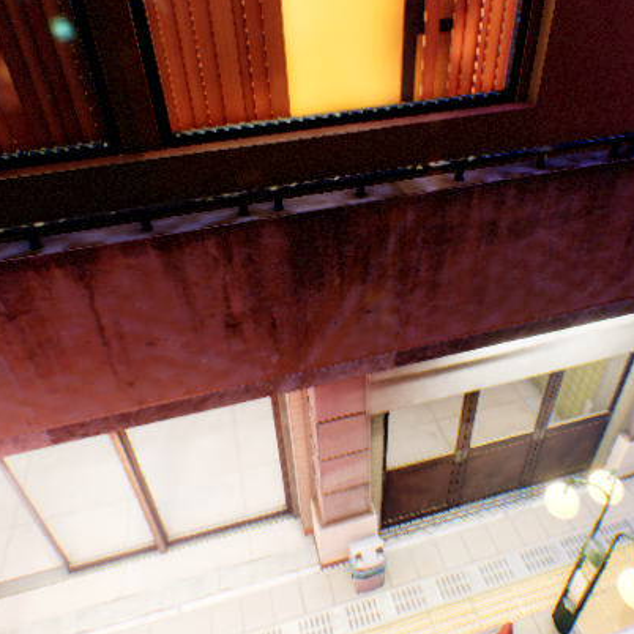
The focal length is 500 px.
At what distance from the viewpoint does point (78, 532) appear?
707 cm

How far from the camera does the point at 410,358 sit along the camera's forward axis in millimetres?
3220

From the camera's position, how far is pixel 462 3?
11.3 ft

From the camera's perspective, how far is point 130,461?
557 centimetres

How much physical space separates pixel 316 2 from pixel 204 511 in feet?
20.7

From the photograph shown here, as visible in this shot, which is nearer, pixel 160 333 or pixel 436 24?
pixel 160 333

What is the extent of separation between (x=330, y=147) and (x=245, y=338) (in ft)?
5.38

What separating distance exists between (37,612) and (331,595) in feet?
11.2

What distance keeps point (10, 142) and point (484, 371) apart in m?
4.40

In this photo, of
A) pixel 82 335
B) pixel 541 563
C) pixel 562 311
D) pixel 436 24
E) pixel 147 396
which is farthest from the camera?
pixel 541 563

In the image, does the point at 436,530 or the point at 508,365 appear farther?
the point at 436,530

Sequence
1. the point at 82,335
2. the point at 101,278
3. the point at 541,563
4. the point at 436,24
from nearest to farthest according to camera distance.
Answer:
the point at 101,278 < the point at 82,335 < the point at 436,24 < the point at 541,563

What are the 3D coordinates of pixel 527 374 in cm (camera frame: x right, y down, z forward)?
(211, 54, 516)

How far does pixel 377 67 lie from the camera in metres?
3.86

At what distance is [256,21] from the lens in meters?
3.21

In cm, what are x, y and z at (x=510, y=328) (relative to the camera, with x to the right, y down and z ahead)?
(124, 5, 327)

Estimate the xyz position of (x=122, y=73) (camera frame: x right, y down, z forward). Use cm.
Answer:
(-124, -155, 302)

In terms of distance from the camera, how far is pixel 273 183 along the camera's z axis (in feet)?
11.9

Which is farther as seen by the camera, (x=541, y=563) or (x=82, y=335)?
(x=541, y=563)

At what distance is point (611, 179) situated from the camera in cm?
265

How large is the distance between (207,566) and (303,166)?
5.26 m

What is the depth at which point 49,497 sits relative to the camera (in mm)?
7455

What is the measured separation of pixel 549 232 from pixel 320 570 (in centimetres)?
527
